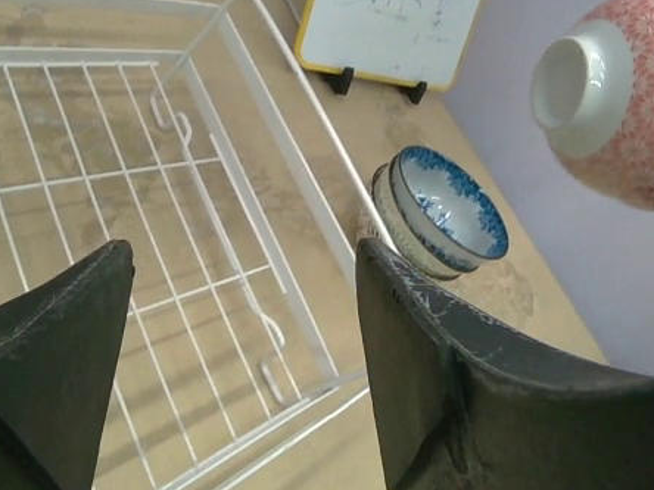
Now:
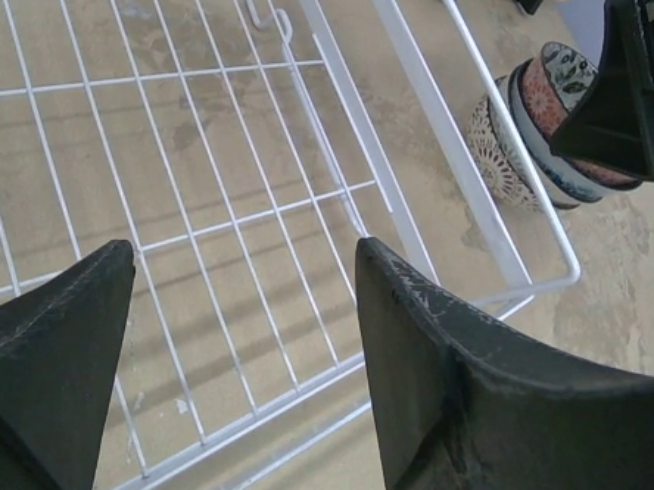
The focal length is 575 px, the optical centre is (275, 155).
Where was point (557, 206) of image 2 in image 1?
[441, 278]
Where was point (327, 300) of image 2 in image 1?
[228, 382]
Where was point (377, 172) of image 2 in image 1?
[271, 257]
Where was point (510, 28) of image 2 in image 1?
[398, 117]
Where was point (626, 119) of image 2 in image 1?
moved
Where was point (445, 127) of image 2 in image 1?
[323, 215]
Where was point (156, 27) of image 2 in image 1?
[64, 134]
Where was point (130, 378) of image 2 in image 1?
hidden
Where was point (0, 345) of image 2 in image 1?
on the gripper
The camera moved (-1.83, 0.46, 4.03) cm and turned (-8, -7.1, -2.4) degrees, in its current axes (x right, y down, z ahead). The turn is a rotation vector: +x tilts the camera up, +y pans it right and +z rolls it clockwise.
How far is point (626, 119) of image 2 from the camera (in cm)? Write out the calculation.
Same point in image 1: it moved, so can't triangulate
Depth ≈ 31.5 cm
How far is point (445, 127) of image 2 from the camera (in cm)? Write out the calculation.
Same point in image 1: (323, 215)
Lens distortion: small
With the camera's turn undone = (323, 215) rotated by (8, 7.1, 2.4) degrees = (395, 138)
Parallax in x = 395 − 445 = -50 px
Pixels from centre = 395 − 275 = 120 px
Depth = (focal length × move right − pixels from centre × move ahead) ÷ parallax = (575 × (-1.83) − 120 × 4.03) ÷ (-50) = (-1052.25 − 483.6) ÷ (-50) = -1535.85 ÷ (-50) = 30.7 cm
